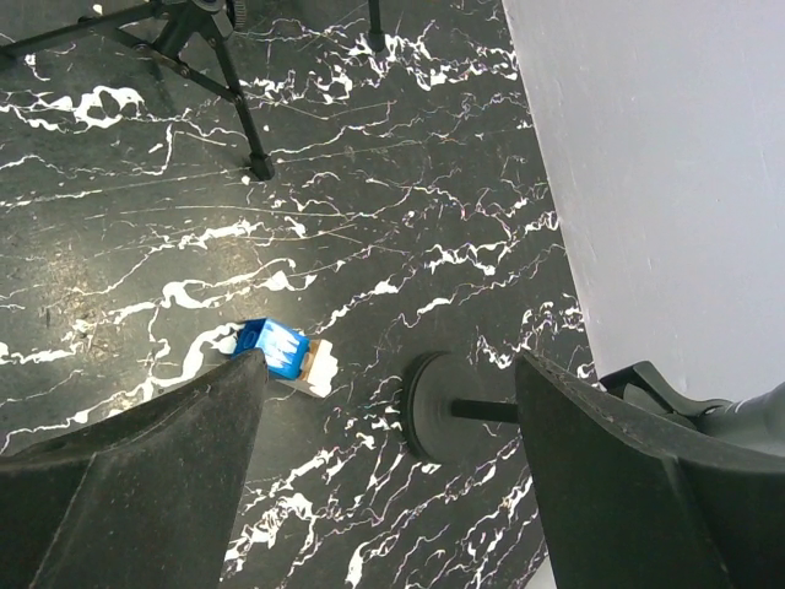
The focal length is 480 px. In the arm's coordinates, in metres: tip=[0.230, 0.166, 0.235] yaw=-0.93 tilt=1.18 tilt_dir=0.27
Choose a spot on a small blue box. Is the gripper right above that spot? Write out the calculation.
Small blue box: at (285, 349)
Going straight down, the gripper lands at: (164, 372)
Gap right in the image ≈ 0.070 m
Gap up in the image ≈ 0.017 m
Image right, in the arm's axes = (cos(yaw), sin(yaw)) = (cos(-0.93), sin(-0.93)) = (0.598, -0.802)
Image up, in the arm's axes = (-sin(yaw), cos(yaw)) = (0.802, 0.598)
Move = gap right × image right + gap up × image up = 0.070 × (0.598, -0.802) + 0.017 × (0.802, 0.598) = (0.055, -0.046) m
New position = tip + move = (0.230, 0.166) + (0.055, -0.046) = (0.285, 0.120) m
Distance to move = √(0.055² + (-0.046)²) = 0.072 m
Lined up (within 0.02 m)? 0.072 ≥ 0.02, so no
